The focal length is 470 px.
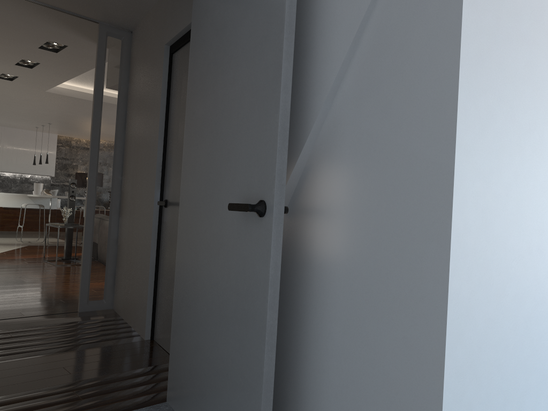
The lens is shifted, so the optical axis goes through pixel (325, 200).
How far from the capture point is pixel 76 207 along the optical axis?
11534mm

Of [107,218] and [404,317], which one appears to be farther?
[107,218]

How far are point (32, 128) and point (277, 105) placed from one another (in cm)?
1132

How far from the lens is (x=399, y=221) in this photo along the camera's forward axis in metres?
1.32

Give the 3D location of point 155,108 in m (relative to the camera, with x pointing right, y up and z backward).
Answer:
(-1.24, 0.67, -3.44)

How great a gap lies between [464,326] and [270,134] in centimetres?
87

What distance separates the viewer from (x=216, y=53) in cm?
204

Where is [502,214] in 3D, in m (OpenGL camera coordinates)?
(0.49, -0.04, -1.30)

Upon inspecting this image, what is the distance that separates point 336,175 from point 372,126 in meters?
0.22

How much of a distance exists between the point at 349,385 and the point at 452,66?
3.21ft

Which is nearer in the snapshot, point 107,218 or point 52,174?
point 107,218

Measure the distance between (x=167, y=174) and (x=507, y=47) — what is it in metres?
2.58

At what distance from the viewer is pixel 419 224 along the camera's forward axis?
4.12 ft

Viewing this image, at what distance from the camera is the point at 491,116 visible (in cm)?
126

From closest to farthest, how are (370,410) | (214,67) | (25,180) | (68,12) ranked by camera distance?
(370,410)
(214,67)
(68,12)
(25,180)

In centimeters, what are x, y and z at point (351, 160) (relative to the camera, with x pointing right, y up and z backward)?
(8, 13, -151)

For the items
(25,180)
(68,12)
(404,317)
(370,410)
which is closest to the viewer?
(404,317)

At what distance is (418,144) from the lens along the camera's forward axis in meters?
1.28

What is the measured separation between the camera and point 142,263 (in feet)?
11.4

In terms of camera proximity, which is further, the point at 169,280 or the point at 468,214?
the point at 169,280

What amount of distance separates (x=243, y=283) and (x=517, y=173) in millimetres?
985

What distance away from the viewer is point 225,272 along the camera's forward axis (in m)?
1.82

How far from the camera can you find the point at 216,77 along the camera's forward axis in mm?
2024
